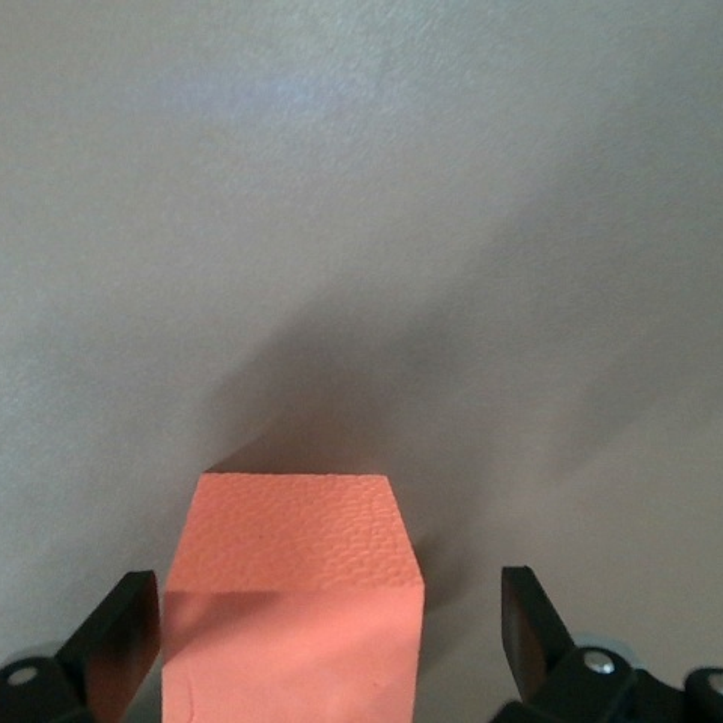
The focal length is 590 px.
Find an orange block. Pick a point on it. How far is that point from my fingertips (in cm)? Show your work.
Where the fingertips would meet: at (332, 576), depth: about 16.4 cm
Orange block: at (295, 595), depth: about 12.5 cm
Ahead = object depth - fingertip depth = 12.5 - 16.4 = -3.9 cm
Right of the fingertips: about -0.5 cm
Down from the fingertips: about -1.0 cm
Straight-line distance = sqrt(ahead^2 + right^2 + down^2) = sqrt((-3.9)^2 + (-0.5)^2 + (-1.0)^2) = 4.1 cm
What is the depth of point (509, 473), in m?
0.189
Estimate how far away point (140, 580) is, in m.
0.140
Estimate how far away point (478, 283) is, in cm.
17.2
